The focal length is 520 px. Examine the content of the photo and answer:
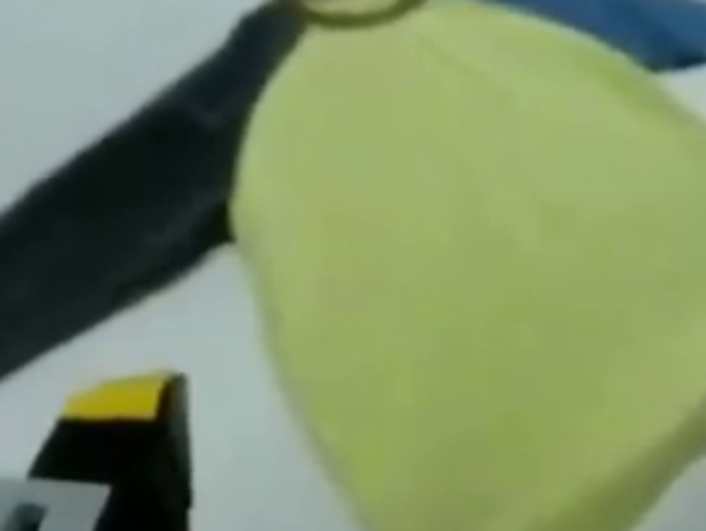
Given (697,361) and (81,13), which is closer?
(697,361)

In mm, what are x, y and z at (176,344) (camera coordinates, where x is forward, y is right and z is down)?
(260, -93, 44)

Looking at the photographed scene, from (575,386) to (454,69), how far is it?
0.23 m

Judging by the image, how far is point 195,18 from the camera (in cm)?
37.8

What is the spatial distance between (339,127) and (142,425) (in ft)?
0.84

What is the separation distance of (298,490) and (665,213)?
0.27m

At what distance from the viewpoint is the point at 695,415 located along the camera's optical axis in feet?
0.75

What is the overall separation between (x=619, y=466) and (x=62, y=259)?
31.8cm

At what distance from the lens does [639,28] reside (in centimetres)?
38.3

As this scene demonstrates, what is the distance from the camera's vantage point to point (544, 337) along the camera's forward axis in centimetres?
25.4

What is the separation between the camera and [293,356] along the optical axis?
25.2 cm

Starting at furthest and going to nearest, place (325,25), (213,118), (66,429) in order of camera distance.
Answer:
1. (325,25)
2. (213,118)
3. (66,429)

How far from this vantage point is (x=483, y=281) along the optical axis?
27.0cm

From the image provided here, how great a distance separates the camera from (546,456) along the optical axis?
226 mm

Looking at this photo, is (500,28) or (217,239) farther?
(500,28)

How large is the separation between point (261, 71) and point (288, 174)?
94 millimetres

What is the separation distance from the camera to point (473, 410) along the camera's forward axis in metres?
0.24

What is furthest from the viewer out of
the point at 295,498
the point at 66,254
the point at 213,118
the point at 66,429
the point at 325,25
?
the point at 325,25

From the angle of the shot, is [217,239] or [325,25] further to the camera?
[325,25]

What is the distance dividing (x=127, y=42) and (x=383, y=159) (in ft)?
0.79

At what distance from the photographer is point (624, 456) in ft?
0.73

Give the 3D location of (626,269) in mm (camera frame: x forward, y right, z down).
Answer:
(271, 157, 6)

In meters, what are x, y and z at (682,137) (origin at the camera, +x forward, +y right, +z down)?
(0.319, 0.243, -0.089)
